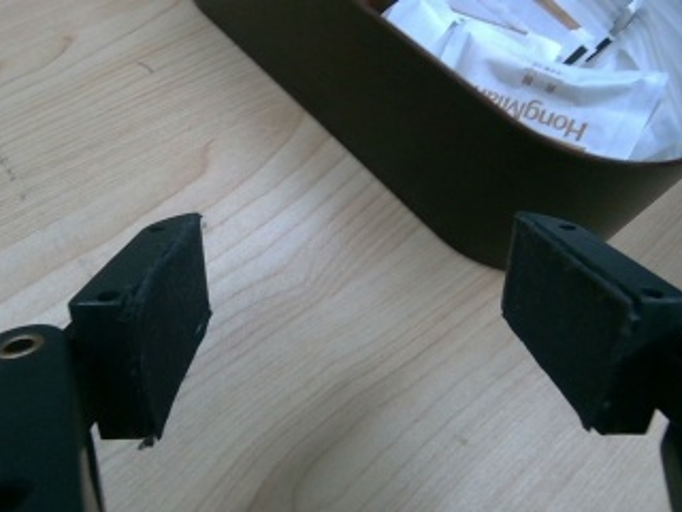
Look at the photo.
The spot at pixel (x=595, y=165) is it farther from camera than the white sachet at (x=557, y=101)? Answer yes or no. No
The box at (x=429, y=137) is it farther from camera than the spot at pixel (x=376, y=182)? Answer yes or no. No
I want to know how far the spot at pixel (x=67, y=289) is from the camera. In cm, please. Around 15.4 centimetres
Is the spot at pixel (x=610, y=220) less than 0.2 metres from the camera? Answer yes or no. Yes
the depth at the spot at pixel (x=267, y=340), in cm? Around 15.2 centimetres
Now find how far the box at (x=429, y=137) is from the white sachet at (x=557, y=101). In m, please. Around 0.044 metres
